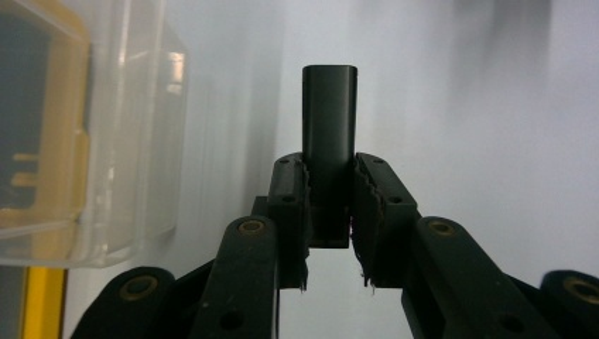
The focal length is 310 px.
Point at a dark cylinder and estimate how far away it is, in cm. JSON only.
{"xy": [329, 81], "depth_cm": 8.7}
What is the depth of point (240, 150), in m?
0.210
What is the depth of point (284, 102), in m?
0.211
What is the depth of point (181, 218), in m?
0.209
